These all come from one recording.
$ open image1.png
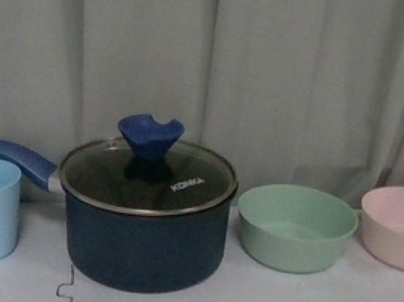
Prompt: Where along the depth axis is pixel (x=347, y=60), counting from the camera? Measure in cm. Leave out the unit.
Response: 65.5

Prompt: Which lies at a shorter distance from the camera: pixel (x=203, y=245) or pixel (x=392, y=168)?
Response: pixel (x=203, y=245)

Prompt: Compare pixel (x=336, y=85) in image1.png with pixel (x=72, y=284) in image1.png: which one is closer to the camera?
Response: pixel (x=72, y=284) in image1.png

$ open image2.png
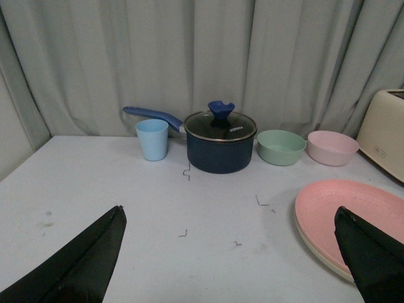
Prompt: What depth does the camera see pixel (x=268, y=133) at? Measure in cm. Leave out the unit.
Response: 68.2

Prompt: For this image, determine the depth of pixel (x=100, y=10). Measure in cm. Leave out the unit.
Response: 52.2

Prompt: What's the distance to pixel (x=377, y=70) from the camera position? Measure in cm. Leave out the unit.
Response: 59.6

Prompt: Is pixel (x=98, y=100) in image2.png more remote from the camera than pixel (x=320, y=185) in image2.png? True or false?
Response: True.

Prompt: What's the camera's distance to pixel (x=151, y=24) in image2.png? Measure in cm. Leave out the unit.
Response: 54.0

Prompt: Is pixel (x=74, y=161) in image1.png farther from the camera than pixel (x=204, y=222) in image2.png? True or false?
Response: True.

